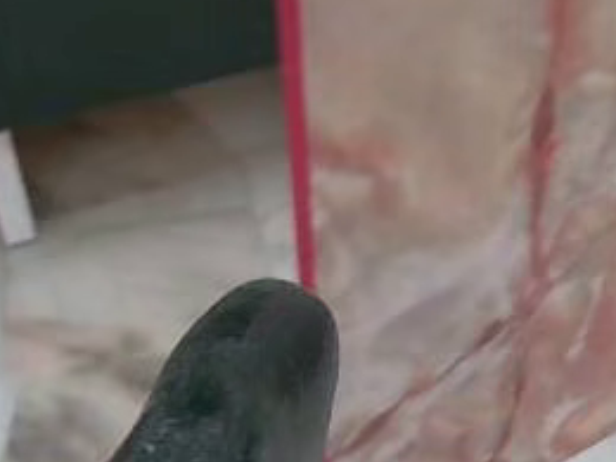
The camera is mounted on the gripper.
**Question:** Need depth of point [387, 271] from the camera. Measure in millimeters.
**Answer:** Estimated at 507 millimeters.

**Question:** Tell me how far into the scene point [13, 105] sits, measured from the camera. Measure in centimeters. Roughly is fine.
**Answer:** I'd say 107 centimeters.

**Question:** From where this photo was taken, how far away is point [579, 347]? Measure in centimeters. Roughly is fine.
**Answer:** Maybe 65 centimeters.

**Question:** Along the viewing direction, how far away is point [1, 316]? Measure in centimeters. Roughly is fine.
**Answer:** 118 centimeters.

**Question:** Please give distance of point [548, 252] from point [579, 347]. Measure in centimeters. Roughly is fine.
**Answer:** About 11 centimeters apart.

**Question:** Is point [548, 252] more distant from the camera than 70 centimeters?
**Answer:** Nope

